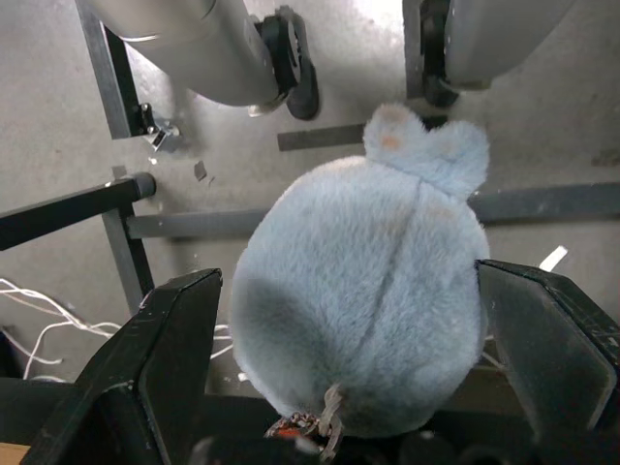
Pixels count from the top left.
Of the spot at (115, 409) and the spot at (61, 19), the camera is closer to the spot at (115, 409).
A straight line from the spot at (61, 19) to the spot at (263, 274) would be 0.96 m long.
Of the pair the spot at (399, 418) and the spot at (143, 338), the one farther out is the spot at (399, 418).
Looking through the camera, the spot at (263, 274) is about 0.10 m away.
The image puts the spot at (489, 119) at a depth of 0.66 m.
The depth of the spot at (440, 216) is 0.10 m.
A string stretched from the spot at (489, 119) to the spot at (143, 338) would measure 0.71 m.
